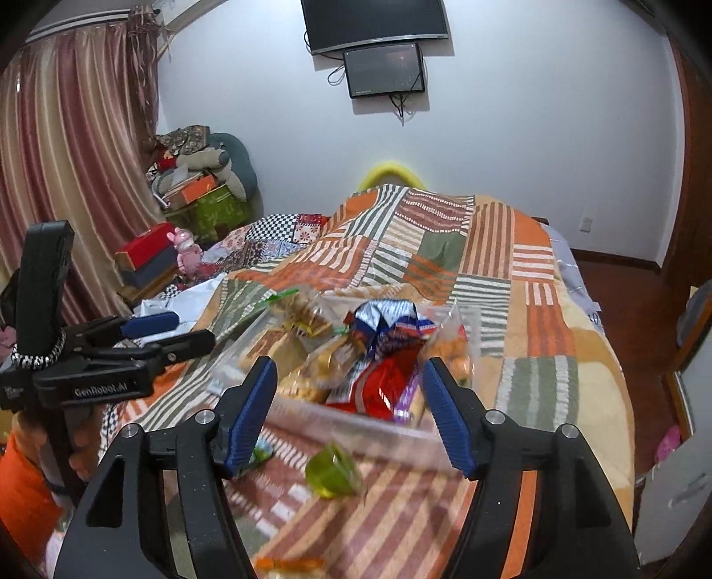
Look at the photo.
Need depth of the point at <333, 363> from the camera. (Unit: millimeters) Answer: Approximately 246 mm.
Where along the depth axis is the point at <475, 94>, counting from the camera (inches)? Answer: Maybe 40.5 in.
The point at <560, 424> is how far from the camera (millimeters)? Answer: Roughly 196 mm from the viewpoint.
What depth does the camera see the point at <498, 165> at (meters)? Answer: The camera is 1.233 m from the point at <498, 165>.
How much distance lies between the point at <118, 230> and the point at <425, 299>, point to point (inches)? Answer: About 72.1 in.
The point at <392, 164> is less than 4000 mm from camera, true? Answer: yes
